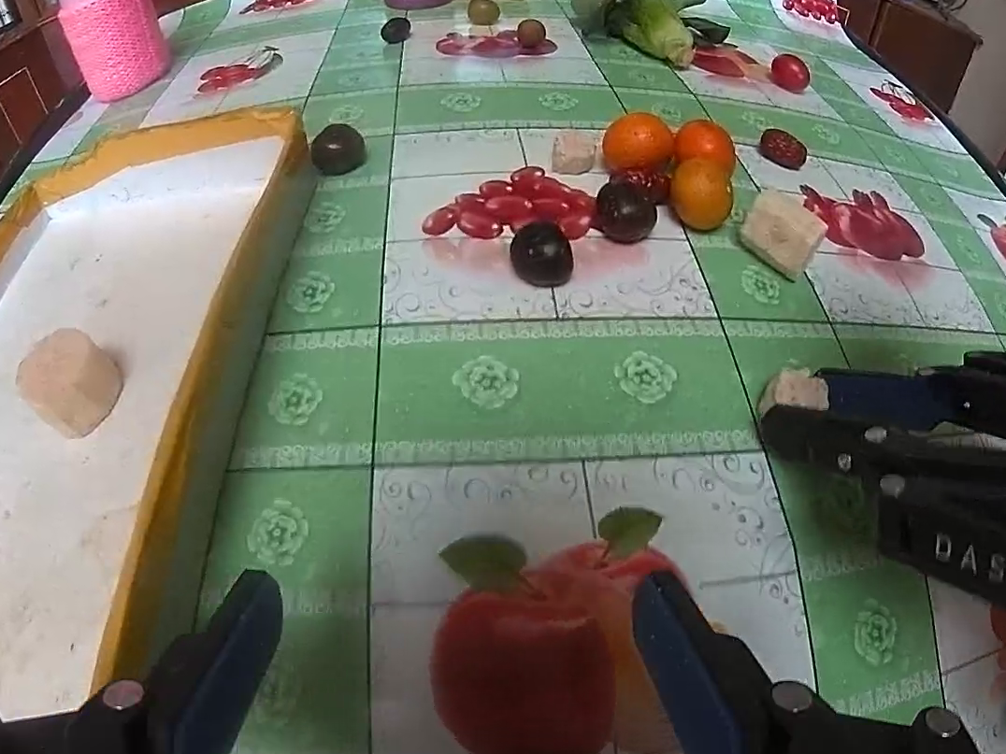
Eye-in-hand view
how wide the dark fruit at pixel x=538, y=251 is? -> 2.4 cm.
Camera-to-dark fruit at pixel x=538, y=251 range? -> 20.9 cm.
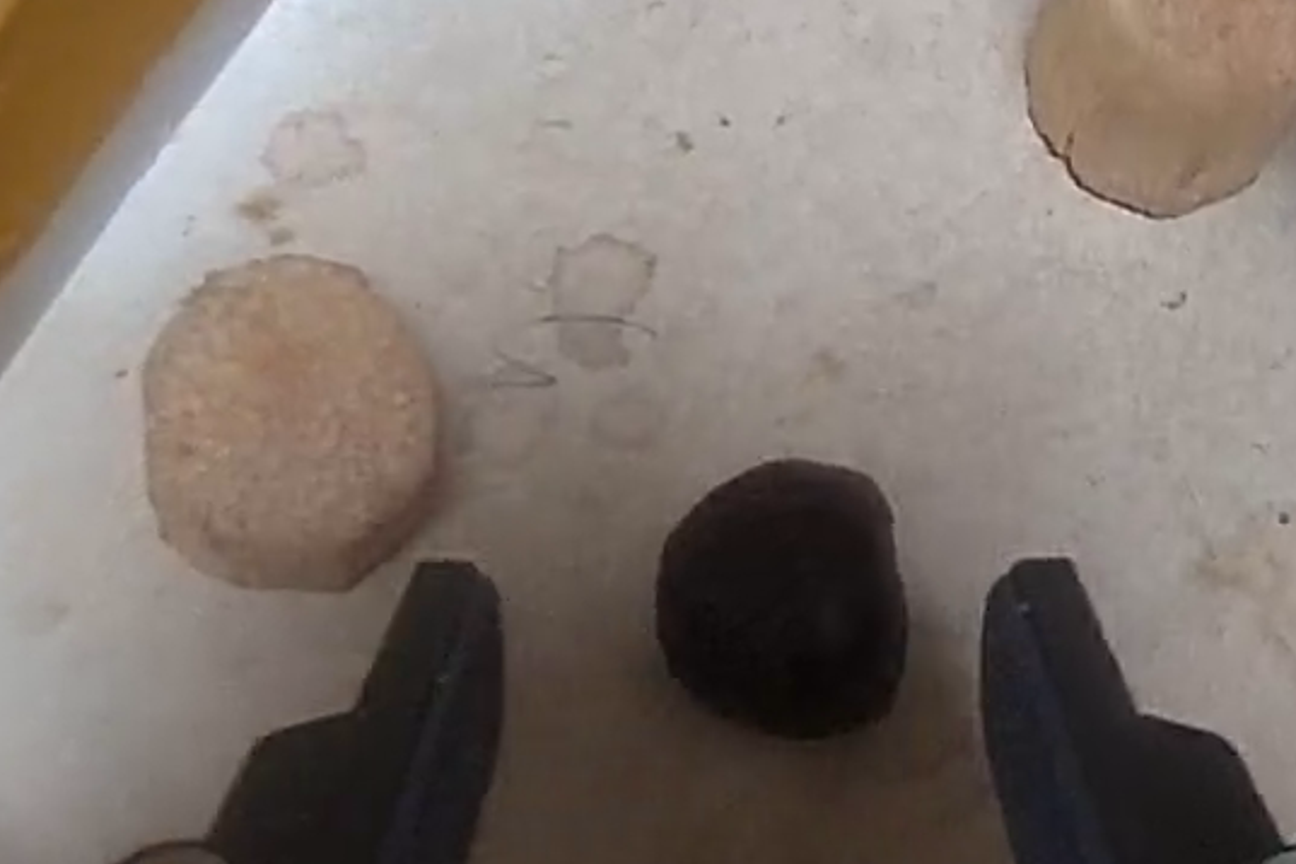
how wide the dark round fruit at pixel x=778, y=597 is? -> 2.3 cm.
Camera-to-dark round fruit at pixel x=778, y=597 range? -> 12.9 cm.
